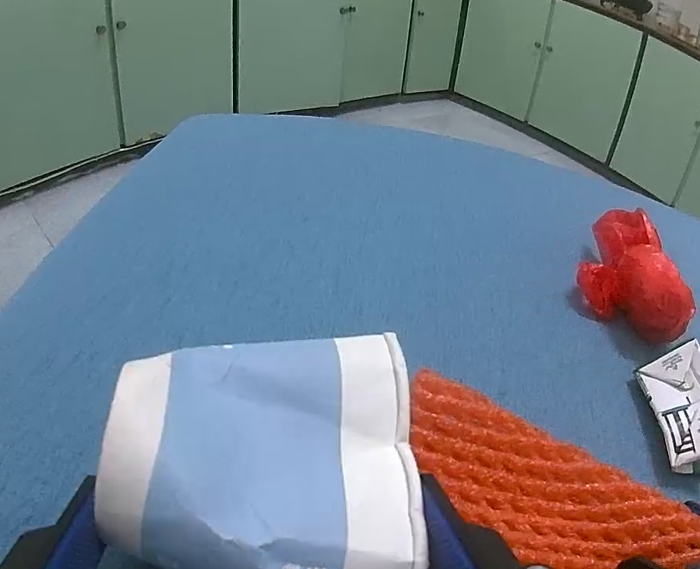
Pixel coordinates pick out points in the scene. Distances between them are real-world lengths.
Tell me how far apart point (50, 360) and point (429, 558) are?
15.5 cm

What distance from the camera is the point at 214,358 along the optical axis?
0.367 feet

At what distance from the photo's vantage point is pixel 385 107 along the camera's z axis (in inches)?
86.51

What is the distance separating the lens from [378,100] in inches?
85.86

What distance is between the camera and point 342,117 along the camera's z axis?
1.97 m

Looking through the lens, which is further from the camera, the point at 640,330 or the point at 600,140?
the point at 600,140

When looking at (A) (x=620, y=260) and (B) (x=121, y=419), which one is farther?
(A) (x=620, y=260)

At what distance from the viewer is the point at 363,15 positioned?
1794mm

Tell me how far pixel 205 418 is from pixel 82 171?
4.987 feet

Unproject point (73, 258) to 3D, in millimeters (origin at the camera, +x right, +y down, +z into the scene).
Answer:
(-136, -17, 210)

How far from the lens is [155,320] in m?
0.18

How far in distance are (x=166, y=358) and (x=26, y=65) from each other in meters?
1.39

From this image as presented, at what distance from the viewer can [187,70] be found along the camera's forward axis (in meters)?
1.41

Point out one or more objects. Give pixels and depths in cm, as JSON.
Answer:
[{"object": "blue table", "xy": [297, 242], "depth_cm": 23.8}]

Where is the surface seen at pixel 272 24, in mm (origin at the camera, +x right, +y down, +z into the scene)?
(-233, -949, 1533)

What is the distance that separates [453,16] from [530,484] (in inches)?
102.33

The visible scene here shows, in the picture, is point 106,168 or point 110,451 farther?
point 106,168

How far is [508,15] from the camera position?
2065mm
